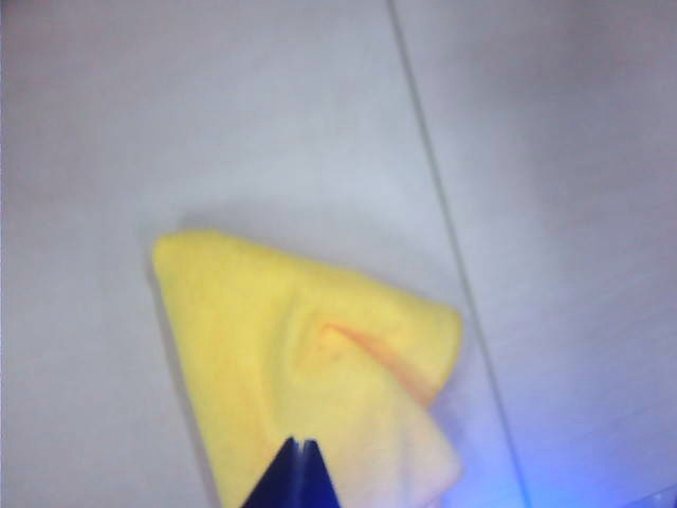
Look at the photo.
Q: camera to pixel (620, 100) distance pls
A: about 0.336 m
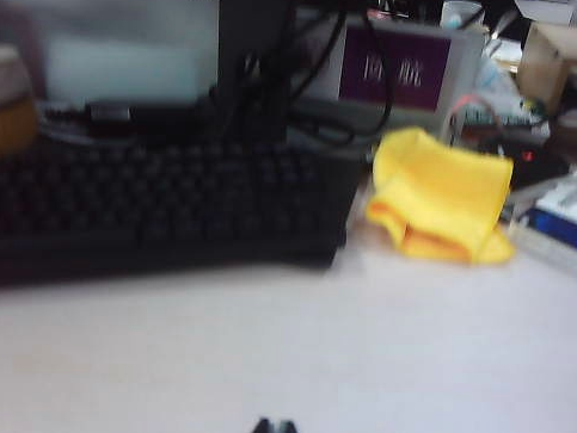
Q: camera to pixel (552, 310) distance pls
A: about 0.433 m
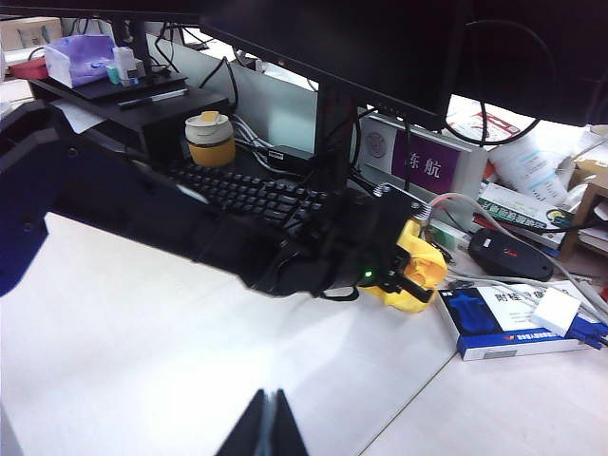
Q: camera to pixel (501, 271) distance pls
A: about 0.597 m
